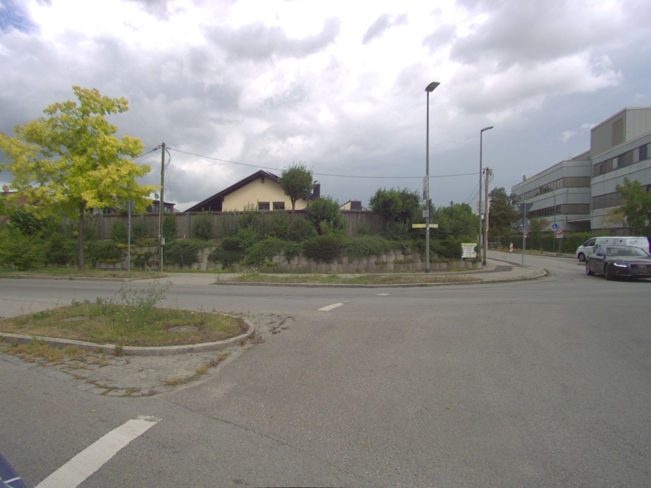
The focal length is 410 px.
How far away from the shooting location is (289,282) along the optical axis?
13.2m

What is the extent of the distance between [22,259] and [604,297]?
66.3 ft

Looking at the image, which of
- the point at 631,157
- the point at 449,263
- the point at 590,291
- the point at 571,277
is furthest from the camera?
the point at 631,157

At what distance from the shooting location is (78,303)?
7723 mm

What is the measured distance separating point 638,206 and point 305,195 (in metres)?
28.0

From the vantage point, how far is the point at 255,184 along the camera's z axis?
39.8m

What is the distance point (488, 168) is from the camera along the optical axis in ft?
77.5

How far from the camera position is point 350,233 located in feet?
74.0

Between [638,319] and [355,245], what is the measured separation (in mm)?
12798

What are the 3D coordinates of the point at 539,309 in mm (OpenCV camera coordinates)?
(4215, 1259, 8309)

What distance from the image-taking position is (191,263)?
811 inches

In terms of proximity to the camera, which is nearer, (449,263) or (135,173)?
(135,173)

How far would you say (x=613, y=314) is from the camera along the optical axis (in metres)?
7.94

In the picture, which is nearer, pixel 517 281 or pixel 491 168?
pixel 517 281

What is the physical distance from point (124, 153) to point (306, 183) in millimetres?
8965

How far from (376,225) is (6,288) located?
17.1 meters

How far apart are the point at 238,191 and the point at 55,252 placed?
64.0 feet

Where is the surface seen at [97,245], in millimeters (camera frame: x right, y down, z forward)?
(-13058, 80, 22482)

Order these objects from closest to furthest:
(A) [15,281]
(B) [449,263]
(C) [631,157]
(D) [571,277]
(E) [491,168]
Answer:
(A) [15,281] < (D) [571,277] < (B) [449,263] < (E) [491,168] < (C) [631,157]

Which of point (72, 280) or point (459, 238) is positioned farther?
point (459, 238)

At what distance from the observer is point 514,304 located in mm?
9135

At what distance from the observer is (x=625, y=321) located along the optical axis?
7.05 metres

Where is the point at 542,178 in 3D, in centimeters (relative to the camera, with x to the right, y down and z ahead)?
(4166, -1229, 8098)
